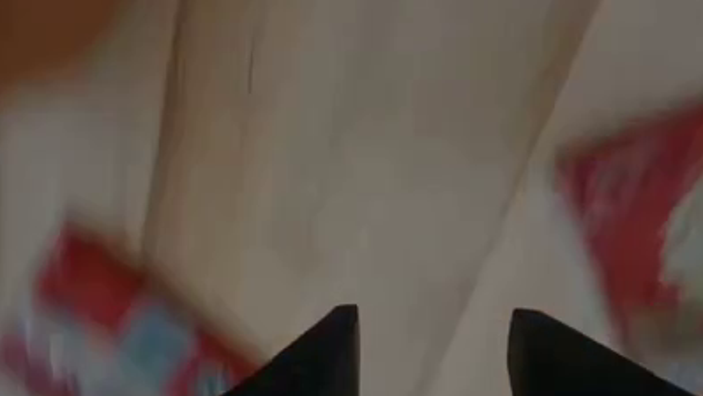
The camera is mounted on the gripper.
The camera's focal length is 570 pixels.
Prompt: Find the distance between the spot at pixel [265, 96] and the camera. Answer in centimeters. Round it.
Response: 23 centimeters

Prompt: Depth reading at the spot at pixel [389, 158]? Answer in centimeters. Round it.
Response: 23 centimeters

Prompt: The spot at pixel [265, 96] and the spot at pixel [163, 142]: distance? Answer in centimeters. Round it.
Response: 5 centimeters

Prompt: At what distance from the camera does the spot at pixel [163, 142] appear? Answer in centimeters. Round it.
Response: 25 centimeters

